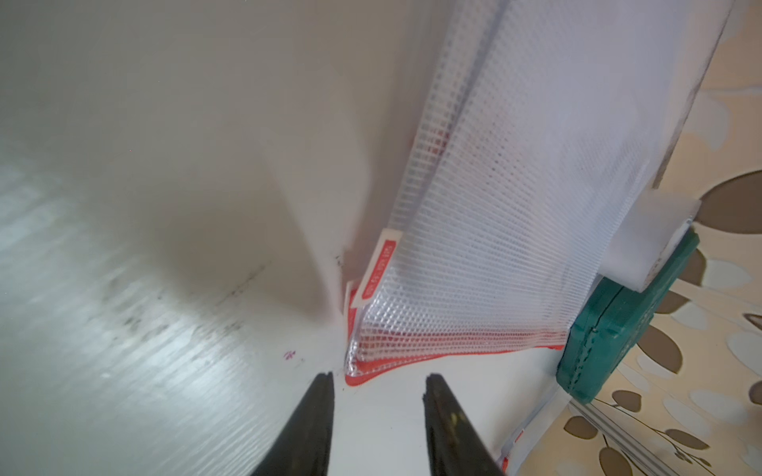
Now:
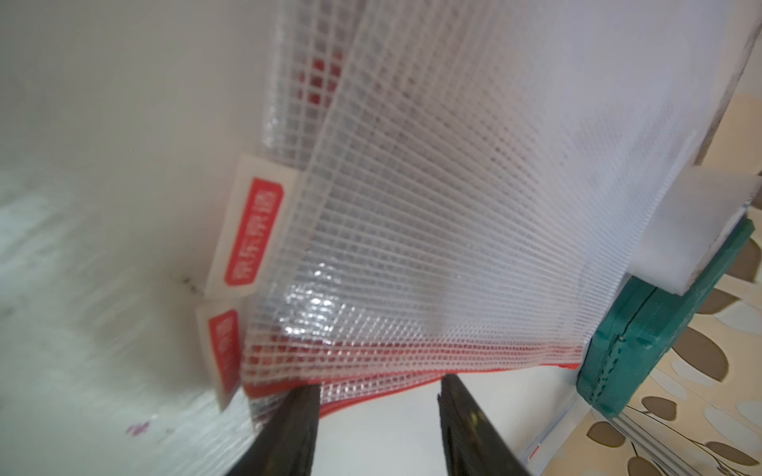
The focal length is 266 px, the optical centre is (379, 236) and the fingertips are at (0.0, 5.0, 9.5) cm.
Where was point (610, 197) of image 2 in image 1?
[586, 213]
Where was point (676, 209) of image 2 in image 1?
[636, 223]
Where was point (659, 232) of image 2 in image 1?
[624, 241]
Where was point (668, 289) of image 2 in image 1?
[631, 287]
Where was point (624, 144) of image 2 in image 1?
[596, 170]
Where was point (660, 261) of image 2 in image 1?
[625, 264]
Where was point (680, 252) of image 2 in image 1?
[638, 256]
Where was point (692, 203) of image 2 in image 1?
[648, 218]
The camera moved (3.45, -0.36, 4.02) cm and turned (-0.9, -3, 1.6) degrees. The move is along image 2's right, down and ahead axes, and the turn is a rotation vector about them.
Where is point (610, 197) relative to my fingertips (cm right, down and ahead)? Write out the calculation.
Same point in image 1: (586, 213)
Lens distortion: small
Without the rotation = (586, 213) rotated by (0.9, 3, -1.6) degrees = (609, 201)
Shift in y = 201 - 197 = 4 px, too small to triangulate
Depth ~ 14.6 cm
Right of the camera = (x - centre x) * depth / focal length = (610 - 379) * 14.6 / 266 = 12.7 cm
Down from the camera = (y - centre y) * depth / focal length = (197 - 236) * 14.6 / 266 = -2.1 cm
From the fingertips = (right, down, depth) - fingertips = (12.7, -2.1, 14.6) - (0.0, 5.0, 9.5) = (12.7, -7.1, 5.1) cm
Would the fingertips close on that exact spot? no
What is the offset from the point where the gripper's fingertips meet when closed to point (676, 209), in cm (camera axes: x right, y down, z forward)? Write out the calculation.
Same point in image 1: (636, 223)
Lens distortion: small
Without the rotation = (636, 223) rotated by (0.9, 3, -1.6) degrees = (664, 210)
Shift in x = 664 - 676 = -12 px
Pixels from centre = 664 - 379 = 285 px
Depth = (focal length * move right - pixels from centre * move ahead) / shift = (266 * 3.45 - 285 * 4.02) / (-12) = (917.7 - 1145.7) / (-12) = -228 / (-12) = 19.0 cm
Right of the camera ~ 21.3 cm
Down from the camera ~ -1.8 cm
From the fingertips = (right, down, depth) - fingertips = (21.3, -1.8, 19.0) - (0.0, 5.0, 9.5) = (21.3, -6.8, 9.5) cm
Would the fingertips close on that exact spot? no
